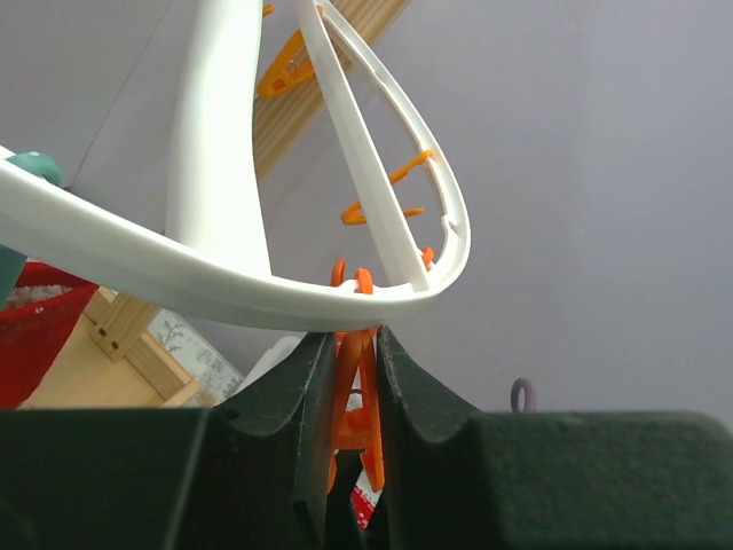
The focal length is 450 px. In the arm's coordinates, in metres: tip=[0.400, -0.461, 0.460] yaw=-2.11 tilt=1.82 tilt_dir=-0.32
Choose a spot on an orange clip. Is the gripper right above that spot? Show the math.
Orange clip: pixel (286, 73)
Going straight down, the gripper lands at: (353, 333)
Offset right in the picture ~ -0.072 m
Offset up in the picture ~ 0.255 m
Picture right, in the arm's axes = (cos(yaw), sin(yaw)) = (cos(-2.11), sin(-2.11)) = (-0.513, -0.858)
Picture up, in the arm's axes = (-sin(yaw), cos(yaw)) = (0.858, -0.513)
Move = offset right * picture right + offset up * picture up = -0.072 * (-0.513, -0.858) + 0.255 * (0.858, -0.513) = (0.256, -0.069) m
Goal = tip + move = (0.400, -0.461) + (0.256, -0.069) = (0.656, -0.530) m
Length of the move = sqrt(0.256**2 + (-0.069)**2) = 0.265 m
Lined up (within 0.02 m)? 0.265 >= 0.02, so no
